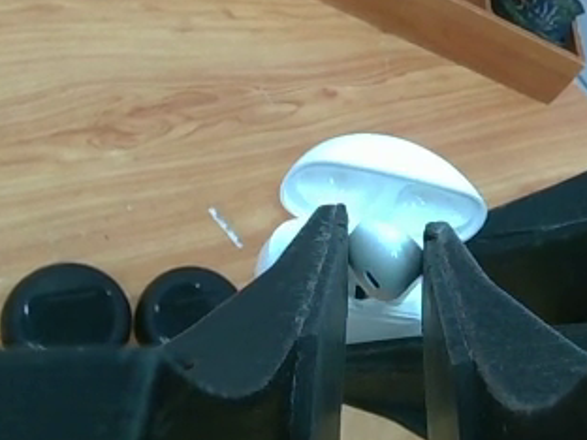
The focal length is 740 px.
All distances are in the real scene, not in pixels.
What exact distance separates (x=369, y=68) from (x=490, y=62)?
10.7 centimetres

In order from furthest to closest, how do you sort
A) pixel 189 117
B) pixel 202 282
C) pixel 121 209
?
pixel 189 117
pixel 121 209
pixel 202 282

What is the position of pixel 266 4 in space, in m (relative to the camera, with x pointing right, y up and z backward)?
(-0.018, 0.147, -0.497)

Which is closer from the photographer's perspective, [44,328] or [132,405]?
[132,405]

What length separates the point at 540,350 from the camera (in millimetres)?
81

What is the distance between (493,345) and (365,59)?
0.444 metres

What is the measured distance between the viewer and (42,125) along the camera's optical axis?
1.231 feet

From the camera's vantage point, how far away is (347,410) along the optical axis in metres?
0.353

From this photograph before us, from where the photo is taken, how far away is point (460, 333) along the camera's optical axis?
8.8 cm

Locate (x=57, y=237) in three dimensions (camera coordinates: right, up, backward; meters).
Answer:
(-0.104, -0.007, -0.346)

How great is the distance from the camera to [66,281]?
31.4 centimetres

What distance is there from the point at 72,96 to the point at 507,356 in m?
0.350

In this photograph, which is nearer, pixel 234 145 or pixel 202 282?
pixel 202 282

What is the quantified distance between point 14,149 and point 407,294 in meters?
0.265

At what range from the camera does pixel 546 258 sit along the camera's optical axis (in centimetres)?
17.1

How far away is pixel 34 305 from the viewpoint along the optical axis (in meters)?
0.304

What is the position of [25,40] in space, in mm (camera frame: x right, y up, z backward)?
(-140, 95, -399)

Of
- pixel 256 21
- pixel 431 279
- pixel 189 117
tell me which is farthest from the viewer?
pixel 256 21

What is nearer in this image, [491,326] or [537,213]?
[491,326]

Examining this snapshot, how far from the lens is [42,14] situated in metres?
0.414

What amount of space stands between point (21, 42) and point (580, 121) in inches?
16.42

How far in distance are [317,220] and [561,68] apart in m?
0.457

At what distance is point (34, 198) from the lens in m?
0.353
